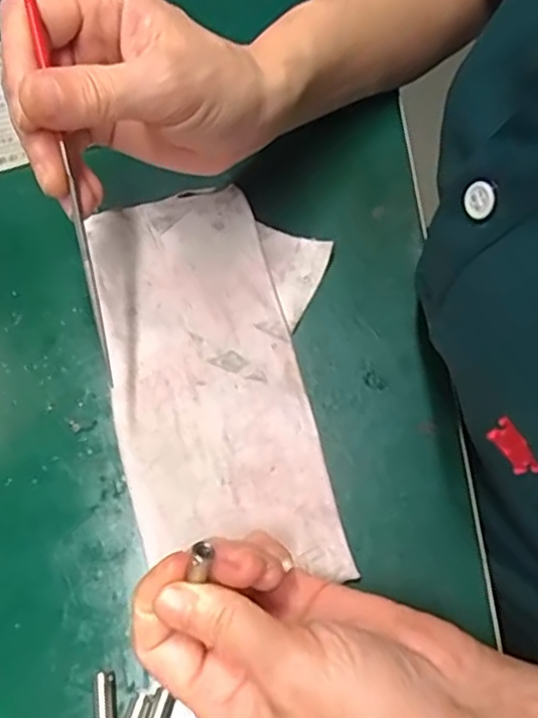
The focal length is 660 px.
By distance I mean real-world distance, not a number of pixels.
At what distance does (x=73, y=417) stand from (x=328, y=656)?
0.511ft

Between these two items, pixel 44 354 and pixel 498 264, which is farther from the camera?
pixel 44 354

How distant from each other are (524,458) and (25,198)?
0.894 ft

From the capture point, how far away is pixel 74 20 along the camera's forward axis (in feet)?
0.736

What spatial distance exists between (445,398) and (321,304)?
0.070 m

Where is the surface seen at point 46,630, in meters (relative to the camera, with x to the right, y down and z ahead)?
(-0.089, 0.109, 0.254)

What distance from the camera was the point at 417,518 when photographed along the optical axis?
0.276m

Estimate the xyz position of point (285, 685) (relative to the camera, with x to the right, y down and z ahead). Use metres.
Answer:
(0.005, 0.095, 0.191)

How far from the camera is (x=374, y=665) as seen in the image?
7.64 inches

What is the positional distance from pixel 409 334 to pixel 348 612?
0.424 feet

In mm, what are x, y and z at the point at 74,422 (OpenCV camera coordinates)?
(-88, 29, 290)

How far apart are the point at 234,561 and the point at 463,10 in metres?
0.292

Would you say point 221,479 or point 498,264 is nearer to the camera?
point 498,264

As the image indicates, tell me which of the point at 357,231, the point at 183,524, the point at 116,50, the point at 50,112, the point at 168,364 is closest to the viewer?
the point at 50,112

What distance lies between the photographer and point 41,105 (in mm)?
208

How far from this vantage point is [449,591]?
10.42 inches

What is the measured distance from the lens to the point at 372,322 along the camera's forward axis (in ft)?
1.011

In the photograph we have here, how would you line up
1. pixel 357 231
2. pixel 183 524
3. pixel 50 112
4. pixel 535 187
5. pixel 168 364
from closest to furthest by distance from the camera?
pixel 535 187, pixel 50 112, pixel 183 524, pixel 168 364, pixel 357 231

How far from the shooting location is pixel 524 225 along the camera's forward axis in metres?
0.183

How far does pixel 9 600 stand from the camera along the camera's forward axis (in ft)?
0.847

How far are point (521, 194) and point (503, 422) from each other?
0.209 feet

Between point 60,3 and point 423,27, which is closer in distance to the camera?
point 60,3

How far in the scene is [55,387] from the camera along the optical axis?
296 mm
